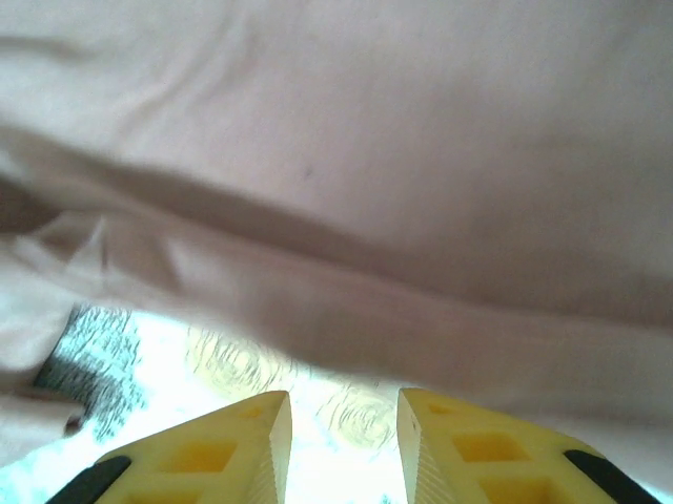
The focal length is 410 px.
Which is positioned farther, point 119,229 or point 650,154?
point 119,229

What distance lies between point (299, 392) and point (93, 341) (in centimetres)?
7.3

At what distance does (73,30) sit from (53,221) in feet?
0.181

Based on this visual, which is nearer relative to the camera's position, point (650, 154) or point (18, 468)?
point (650, 154)

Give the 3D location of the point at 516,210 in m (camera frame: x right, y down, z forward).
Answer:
(0.043, -0.010, 0.100)

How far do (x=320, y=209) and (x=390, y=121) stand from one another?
29 mm

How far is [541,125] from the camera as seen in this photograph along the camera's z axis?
3.76 inches

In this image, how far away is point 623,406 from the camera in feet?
0.342

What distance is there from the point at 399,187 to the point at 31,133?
0.113 meters

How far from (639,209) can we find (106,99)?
0.468ft

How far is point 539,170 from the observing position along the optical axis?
0.319 feet

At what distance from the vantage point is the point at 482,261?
10.4 centimetres

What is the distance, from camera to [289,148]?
4.28 inches

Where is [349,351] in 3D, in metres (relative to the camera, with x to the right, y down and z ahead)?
(0.003, 0.029, 0.118)

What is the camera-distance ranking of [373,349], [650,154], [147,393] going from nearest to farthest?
1. [650,154]
2. [373,349]
3. [147,393]

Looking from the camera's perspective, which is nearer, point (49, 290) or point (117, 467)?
point (117, 467)

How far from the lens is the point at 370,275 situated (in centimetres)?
11.2

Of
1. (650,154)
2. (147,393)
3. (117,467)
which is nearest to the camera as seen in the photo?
(117,467)

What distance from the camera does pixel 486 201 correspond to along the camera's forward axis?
0.331 feet

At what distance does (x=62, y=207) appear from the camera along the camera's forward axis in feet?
0.408

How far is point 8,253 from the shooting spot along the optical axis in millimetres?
119

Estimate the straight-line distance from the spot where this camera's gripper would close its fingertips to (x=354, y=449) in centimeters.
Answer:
4.0

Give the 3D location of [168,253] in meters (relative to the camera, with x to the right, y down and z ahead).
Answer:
(-0.048, 0.001, 0.116)

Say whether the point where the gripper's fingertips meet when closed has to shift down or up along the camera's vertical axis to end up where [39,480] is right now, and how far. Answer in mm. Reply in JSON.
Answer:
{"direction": "down", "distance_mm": 52}

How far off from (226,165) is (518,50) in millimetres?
78

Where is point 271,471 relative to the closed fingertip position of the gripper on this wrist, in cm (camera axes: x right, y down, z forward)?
(-1.3, 0.3, -2.1)

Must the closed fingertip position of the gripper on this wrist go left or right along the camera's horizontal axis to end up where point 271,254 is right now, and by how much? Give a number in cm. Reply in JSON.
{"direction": "left", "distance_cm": 2.0}
